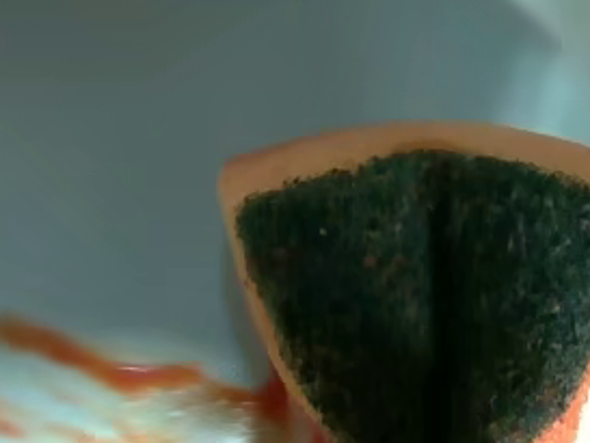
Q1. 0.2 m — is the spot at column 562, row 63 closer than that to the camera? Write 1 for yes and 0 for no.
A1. 1

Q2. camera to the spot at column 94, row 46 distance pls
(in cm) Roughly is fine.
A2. about 11 cm

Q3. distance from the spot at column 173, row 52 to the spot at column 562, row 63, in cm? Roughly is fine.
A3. about 7 cm

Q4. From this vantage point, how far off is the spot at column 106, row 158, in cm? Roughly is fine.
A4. about 11 cm

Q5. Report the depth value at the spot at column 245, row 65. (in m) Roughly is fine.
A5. about 0.12 m

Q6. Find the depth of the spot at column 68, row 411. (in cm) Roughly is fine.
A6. about 12 cm

